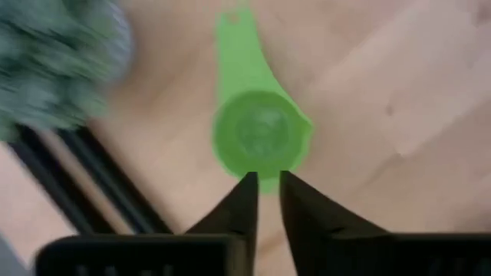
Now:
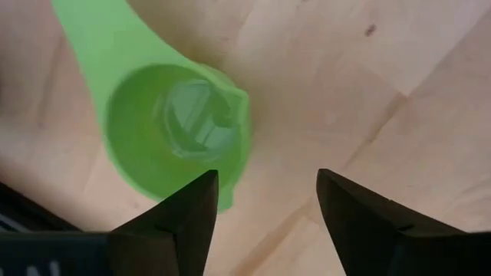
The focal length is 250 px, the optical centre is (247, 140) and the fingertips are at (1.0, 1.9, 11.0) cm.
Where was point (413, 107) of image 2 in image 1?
[404, 165]
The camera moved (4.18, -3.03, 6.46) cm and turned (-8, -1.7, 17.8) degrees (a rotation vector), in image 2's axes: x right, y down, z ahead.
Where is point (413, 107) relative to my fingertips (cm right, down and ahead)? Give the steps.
Same point in image 1: (404, 165)
Lens distortion: small
With the camera's turn undone = (404, 165) rotated by (8, 1.7, -17.8) degrees = (411, 79)
Disparity in y = 79 - 107 = -28 px
Pixels from centre = 79 - 140 = -61 px
Depth = (focal length · move down - pixels from centre · move ahead) / disparity = (250 · (-3.03) - (-61) · 6.46) / (-28) = (-757.5 - (-394.06)) / (-28) = -363.44 / (-28) = 13.0 cm
Right of the camera = (x - centre x) · depth / focal length = (413 - 247) · 13.0 / 250 = 8.6 cm
Down from the camera = (y - centre y) · depth / focal length = (107 - 140) · 13.0 / 250 = -1.7 cm
Offset = (right, down, depth) - fingertips = (8.6, -1.7, 13.0) - (1.0, 1.9, 11.0) = (7.6, -3.6, 2.0) cm
Is that point where the fingertips would close? no
